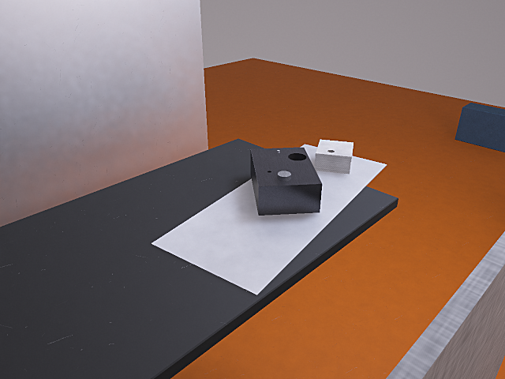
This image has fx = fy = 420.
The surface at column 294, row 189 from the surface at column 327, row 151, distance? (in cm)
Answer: 25.6
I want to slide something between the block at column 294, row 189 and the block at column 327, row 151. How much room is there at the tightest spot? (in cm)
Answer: 3.6
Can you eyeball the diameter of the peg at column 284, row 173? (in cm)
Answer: 3.0
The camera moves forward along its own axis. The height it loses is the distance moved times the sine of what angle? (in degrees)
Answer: 28
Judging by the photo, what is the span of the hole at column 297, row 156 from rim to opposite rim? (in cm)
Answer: 4.6
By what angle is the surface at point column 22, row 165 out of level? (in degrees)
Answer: 90
